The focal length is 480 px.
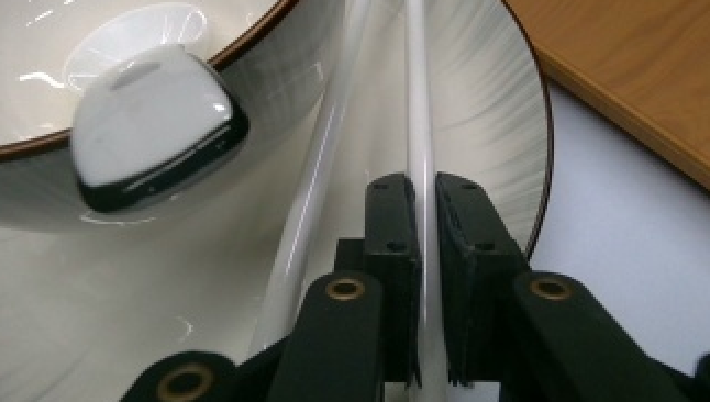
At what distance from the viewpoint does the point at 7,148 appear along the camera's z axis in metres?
0.069

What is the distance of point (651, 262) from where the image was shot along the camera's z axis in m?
0.125

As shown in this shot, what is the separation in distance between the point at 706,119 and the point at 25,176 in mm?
170

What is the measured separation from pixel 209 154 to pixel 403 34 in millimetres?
124

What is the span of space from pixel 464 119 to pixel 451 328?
7.4 cm

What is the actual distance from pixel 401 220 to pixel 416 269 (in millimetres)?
10

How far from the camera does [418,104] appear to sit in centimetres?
11.8

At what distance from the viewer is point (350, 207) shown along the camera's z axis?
0.398 feet

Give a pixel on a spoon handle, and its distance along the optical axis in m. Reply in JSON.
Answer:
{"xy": [157, 126], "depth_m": 0.048}

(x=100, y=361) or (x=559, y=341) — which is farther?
(x=100, y=361)

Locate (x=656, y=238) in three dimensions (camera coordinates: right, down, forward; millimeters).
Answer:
(83, 10, 128)

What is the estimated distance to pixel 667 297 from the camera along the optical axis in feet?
0.395

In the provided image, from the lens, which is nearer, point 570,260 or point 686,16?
point 570,260

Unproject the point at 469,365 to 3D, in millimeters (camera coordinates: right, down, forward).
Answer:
(18, 26, 76)

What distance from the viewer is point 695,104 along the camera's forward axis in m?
0.141

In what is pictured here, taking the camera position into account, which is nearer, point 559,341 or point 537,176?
point 559,341

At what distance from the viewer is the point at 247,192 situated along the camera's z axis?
0.140 metres

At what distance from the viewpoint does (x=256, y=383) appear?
0.063 m
